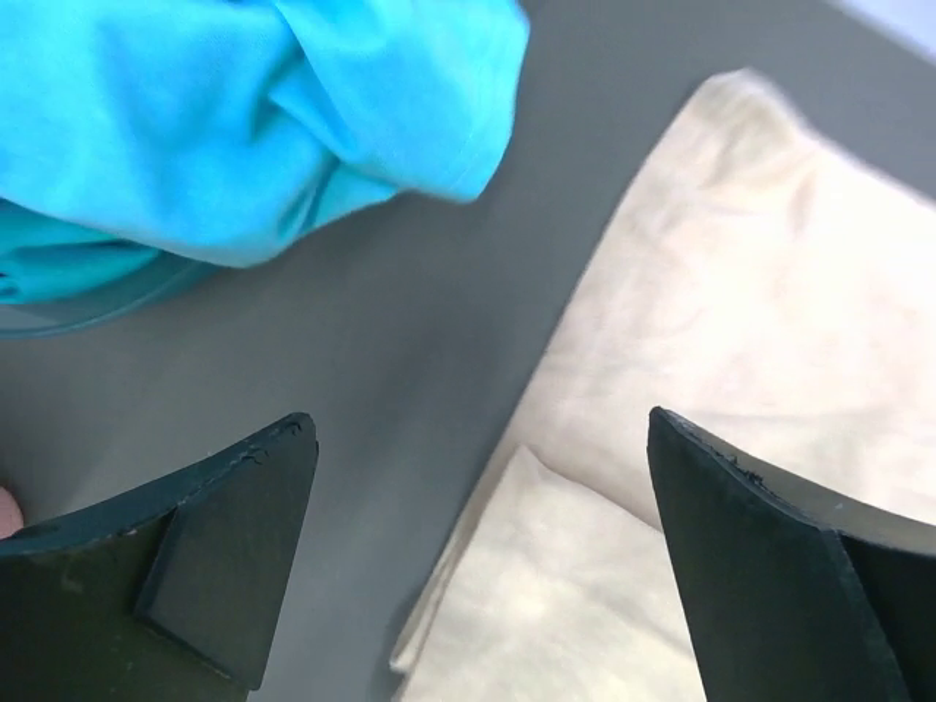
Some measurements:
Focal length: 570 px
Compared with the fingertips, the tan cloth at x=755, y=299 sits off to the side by 13 cm to the right.
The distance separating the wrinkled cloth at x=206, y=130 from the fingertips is 10 cm.
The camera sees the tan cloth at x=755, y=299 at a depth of 27 cm.
